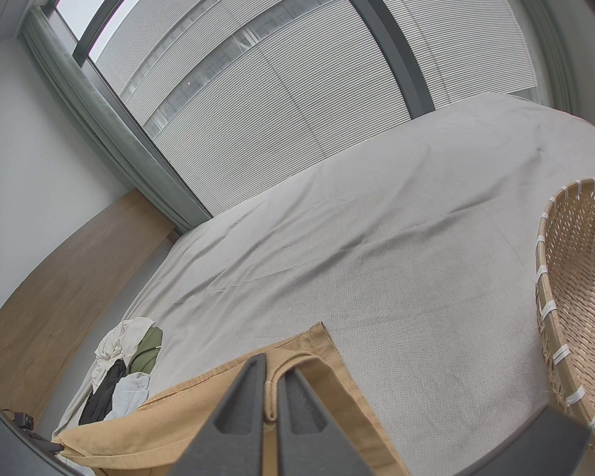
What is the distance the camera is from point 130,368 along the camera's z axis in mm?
338

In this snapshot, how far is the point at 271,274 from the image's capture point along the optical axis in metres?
0.419

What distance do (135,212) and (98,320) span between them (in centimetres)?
67.7

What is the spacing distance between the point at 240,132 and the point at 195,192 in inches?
20.39

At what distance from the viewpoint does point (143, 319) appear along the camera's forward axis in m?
0.472

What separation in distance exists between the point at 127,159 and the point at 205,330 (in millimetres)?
1207

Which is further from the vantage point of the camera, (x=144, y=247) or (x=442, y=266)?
(x=144, y=247)

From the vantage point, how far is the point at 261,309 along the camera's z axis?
13.75 inches

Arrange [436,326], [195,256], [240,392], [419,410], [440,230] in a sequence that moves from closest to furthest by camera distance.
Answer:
[240,392] → [419,410] → [436,326] → [440,230] → [195,256]

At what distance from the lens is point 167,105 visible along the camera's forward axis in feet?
2.935

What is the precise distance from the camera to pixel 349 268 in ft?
1.075

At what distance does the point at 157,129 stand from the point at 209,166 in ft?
1.385

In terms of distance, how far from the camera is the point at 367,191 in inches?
19.55

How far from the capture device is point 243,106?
0.914 metres

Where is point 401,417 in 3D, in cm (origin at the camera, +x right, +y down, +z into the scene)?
(10.6, 16.5, 13.9)

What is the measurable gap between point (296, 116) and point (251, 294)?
35.83 inches

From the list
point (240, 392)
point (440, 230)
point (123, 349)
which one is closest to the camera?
point (240, 392)

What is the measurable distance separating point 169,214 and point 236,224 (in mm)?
693

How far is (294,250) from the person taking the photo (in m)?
0.444

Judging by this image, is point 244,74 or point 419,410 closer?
point 419,410

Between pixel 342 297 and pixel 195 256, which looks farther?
pixel 195 256

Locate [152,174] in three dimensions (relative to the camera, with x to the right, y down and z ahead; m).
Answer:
(-0.863, -0.403, 0.998)

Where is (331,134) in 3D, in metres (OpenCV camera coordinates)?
(0.182, -0.526, 0.977)
